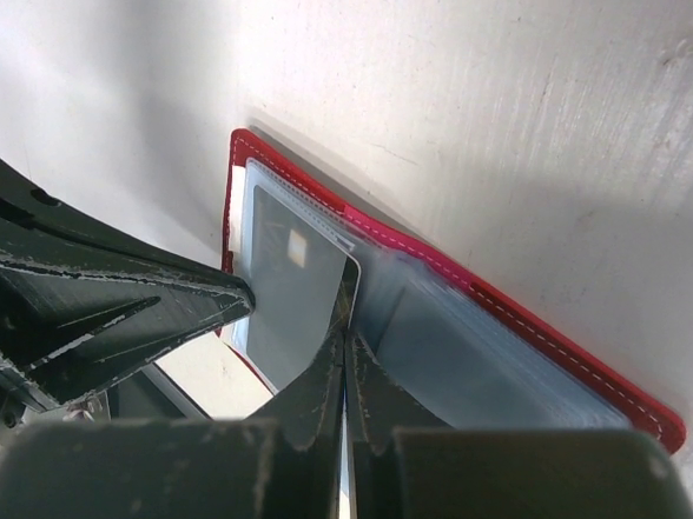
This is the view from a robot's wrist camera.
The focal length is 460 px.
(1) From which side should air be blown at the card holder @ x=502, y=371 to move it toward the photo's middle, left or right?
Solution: right
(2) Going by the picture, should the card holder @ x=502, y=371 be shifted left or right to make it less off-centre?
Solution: left
